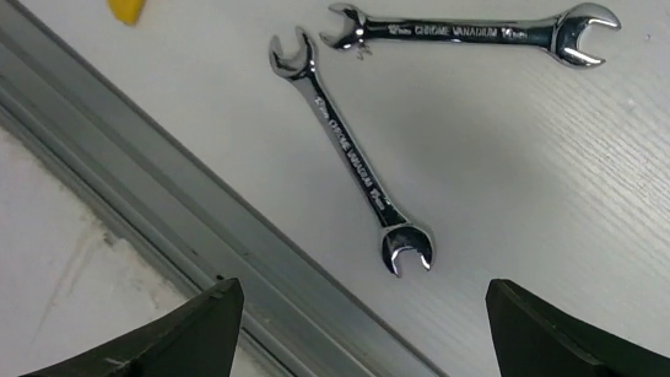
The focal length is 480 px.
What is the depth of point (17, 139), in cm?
34.6
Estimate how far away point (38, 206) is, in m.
0.346
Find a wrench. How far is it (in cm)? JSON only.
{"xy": [403, 236], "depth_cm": 26.8}
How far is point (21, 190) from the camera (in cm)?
34.9
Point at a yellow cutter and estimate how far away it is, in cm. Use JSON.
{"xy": [127, 1], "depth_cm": 29.6}
